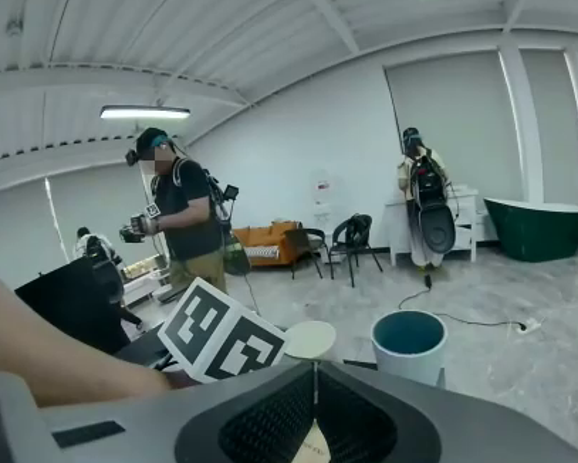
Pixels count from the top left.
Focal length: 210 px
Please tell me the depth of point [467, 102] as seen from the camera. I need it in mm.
1815 millimetres.
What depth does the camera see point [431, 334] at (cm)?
Close to 19 centimetres.
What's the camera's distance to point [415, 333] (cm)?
Around 21 centimetres.
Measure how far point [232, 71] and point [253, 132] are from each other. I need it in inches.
Around 40 inches, point to point.
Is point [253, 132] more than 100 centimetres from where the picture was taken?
Yes
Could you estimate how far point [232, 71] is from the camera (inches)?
Somewhere near 95 inches.
